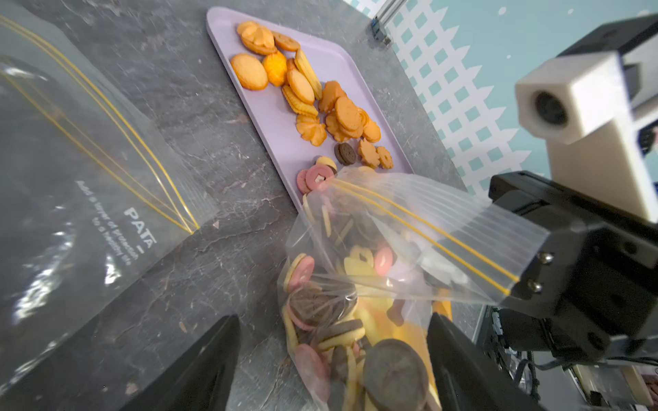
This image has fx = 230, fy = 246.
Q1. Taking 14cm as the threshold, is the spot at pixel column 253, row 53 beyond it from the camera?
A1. yep

